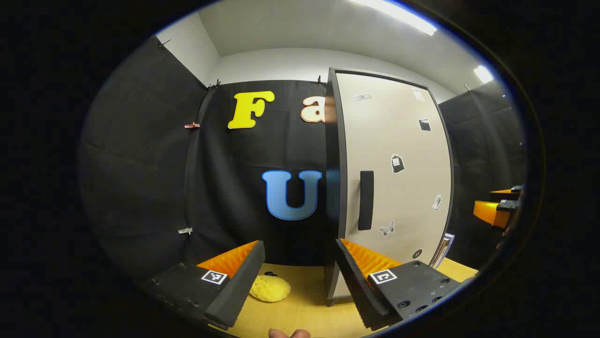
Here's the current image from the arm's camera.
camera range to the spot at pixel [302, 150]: 33 in
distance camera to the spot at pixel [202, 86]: 30 in
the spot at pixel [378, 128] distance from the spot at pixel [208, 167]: 34 in
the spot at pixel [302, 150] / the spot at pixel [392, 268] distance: 31 in
